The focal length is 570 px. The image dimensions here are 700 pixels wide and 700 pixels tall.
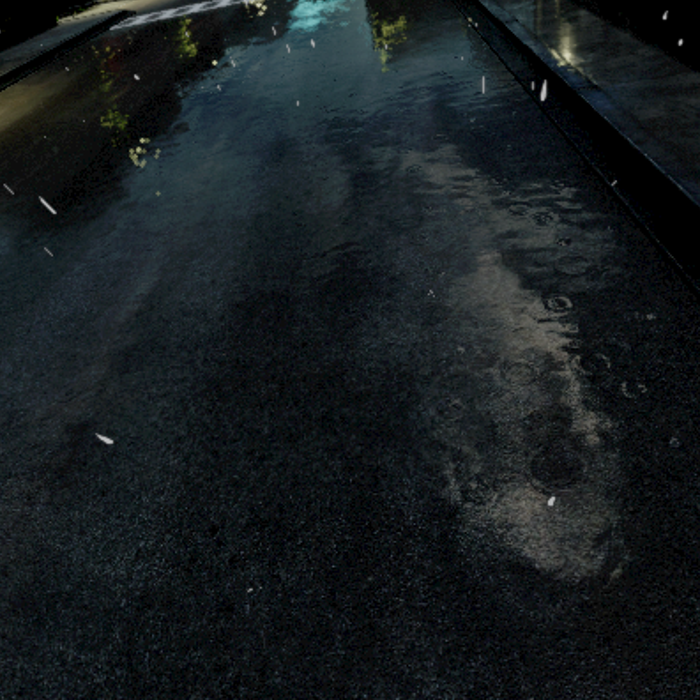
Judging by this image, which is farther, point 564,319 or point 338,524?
point 564,319

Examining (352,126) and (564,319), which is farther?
(352,126)

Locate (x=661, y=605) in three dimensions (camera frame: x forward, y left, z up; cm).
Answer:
(299, -159, -129)

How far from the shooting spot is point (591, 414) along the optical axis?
3964mm

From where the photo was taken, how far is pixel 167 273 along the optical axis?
655 centimetres

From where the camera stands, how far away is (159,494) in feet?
13.5

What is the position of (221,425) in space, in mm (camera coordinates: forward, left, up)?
(4514, 1017, -579)

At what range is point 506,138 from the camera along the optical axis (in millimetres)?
7777

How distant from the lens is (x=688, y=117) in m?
6.65

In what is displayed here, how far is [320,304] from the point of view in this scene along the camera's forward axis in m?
5.52

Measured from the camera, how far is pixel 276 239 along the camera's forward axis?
6.71m

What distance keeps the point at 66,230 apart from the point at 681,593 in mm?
8242

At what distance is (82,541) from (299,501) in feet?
4.95

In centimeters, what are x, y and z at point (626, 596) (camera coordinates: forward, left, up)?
(305, -144, -127)

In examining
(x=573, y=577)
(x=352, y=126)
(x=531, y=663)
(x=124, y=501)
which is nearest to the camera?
(x=531, y=663)

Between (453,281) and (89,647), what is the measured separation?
4014mm

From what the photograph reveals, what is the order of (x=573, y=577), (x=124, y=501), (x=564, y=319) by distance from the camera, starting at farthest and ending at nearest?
(x=564, y=319) → (x=124, y=501) → (x=573, y=577)

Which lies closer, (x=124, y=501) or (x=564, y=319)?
(x=124, y=501)

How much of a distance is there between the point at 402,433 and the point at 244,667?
1.75 metres

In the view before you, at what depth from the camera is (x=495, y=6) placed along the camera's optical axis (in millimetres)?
13136

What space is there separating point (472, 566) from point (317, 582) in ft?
2.97

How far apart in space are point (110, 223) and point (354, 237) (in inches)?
151

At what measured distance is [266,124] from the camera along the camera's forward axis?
10185 mm
